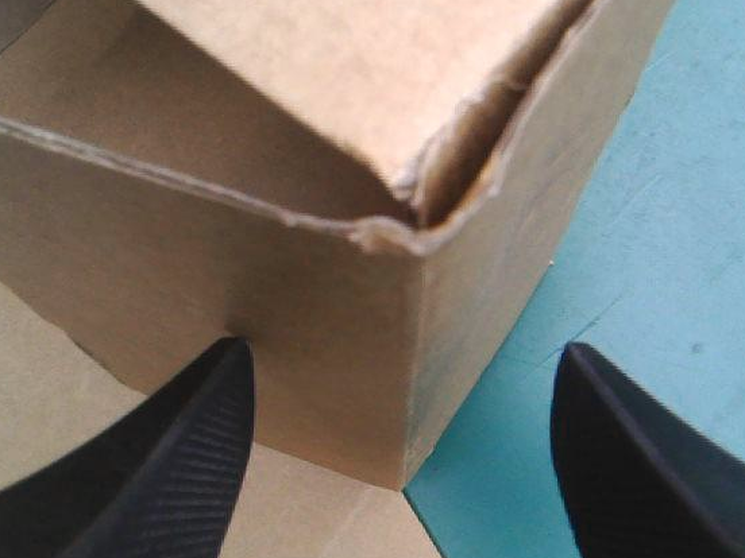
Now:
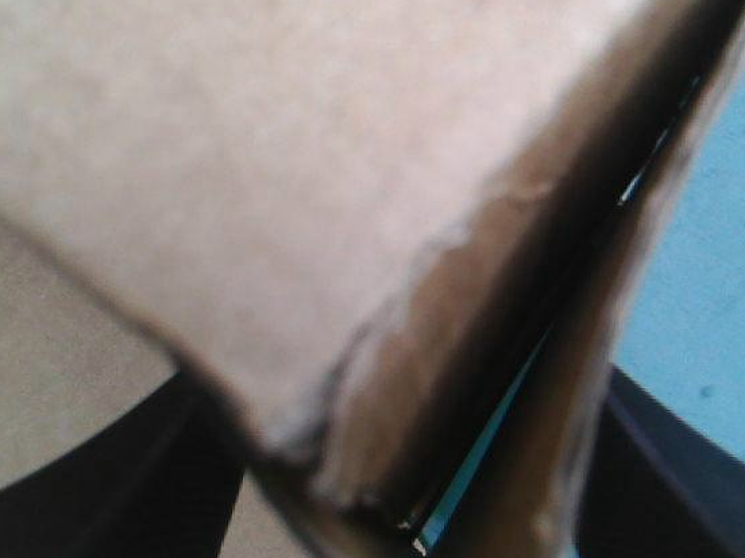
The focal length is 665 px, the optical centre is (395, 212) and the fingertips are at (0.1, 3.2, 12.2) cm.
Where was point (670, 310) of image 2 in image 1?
[666, 277]
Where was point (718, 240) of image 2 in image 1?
[708, 218]
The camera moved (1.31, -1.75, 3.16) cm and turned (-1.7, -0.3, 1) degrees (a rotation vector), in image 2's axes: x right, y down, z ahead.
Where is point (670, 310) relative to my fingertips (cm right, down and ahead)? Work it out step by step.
Match in image 1: (666, 277)
Lens distortion: small
Without the rotation = (666, 277) rotated by (1.7, 0.3, -1) degrees = (670, 252)
Shift in y = 252 - 310 = -58 px
Pixels from centre = 252 - 212 = 40 px
Depth = (focal length * move down - pixels from centre * move ahead) / shift = (665 * (-1.75) - 40 * 3.16) / (-58) = (-1163.75 - 126.4) / (-58) = -1290.15 / (-58) = 22.2 cm
Right of the camera = (x - centre x) * depth / focal length = (670 - 395) * 22.2 / 665 = 9.2 cm
Down from the camera = (y - centre y) * depth / focal length = (310 - 212) * 22.2 / 665 = 3.3 cm
From the fingertips = (right, down, depth) - fingertips = (9.2, 3.3, 22.2) - (0.1, 3.2, 12.2) = (9.1, 0.1, 10.0) cm
If I closed now, would that point be between the fingertips? no
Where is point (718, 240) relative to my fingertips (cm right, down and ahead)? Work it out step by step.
Match in image 1: (708, 218)
Lens distortion: small
Without the rotation = (708, 218) rotated by (1.7, 0.3, -1) degrees = (712, 193)
Shift in y = 193 - 240 = -47 px
Pixels from centre = 193 - 212 = -19 px
Depth = (focal length * move down - pixels from centre * move ahead) / shift = (665 * (-1.75) - (-19) * 3.16) / (-47) = (-1163.75 - (-60.04)) / (-47) = -1103.71 / (-47) = 23.5 cm
Right of the camera = (x - centre x) * depth / focal length = (718 - 395) * 23.5 / 665 = 11.4 cm
Down from the camera = (y - centre y) * depth / focal length = (240 - 212) * 23.5 / 665 = 1.0 cm
From the fingertips = (right, down, depth) - fingertips = (11.4, 1.0, 23.5) - (0.1, 3.2, 12.2) = (11.3, -2.2, 11.3) cm
If I closed now, would that point be between the fingertips? no
